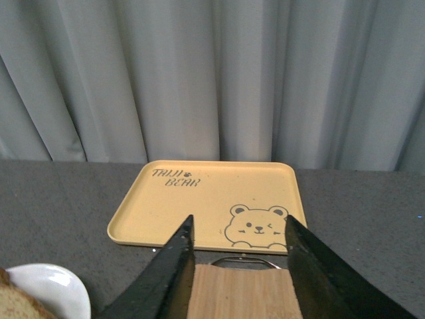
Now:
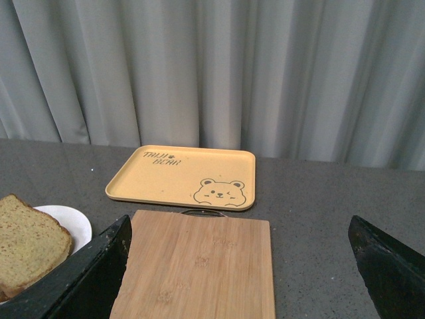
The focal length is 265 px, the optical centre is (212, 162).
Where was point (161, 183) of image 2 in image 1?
[179, 215]
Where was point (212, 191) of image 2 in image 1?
[248, 224]
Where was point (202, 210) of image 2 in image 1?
[240, 256]
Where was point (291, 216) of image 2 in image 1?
[363, 259]
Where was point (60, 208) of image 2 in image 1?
[45, 269]
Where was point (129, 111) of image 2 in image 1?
[132, 121]
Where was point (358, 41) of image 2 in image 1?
out of view
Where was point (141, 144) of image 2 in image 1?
[148, 159]
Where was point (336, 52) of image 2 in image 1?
[404, 30]
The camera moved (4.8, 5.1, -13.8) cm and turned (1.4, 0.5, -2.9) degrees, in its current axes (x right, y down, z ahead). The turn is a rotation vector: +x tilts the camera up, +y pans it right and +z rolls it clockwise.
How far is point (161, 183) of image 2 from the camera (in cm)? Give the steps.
Same point in image 1: (179, 215)
Lens distortion: small
With the camera's turn undone = (179, 215) rotated by (-1.4, -0.5, 2.9) degrees = (174, 220)
Shift in y = 220 - 183 = 37 px
Pixels from centre = 220 - 162 = 58 px
Depth = (focal length × move down - pixels from centre × move ahead) / shift = (265 × 5.1 - 58 × (-13.8)) / 37 = (1351.5 - (-800.4)) / 37 = 2151.9 / 37 = 58.2 cm
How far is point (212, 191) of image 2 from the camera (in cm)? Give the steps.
Same point in image 1: (248, 224)
Lens distortion: small
With the camera's turn undone = (248, 224) rotated by (-1.4, -0.5, 2.9) degrees = (243, 232)
Shift in y = 232 - 191 = 41 px
Pixels from centre = 232 - 162 = 70 px
Depth = (focal length × move down - pixels from centre × move ahead) / shift = (265 × 5.1 - 70 × (-13.8)) / 41 = (1351.5 - (-966)) / 41 = 2317.5 / 41 = 56.5 cm
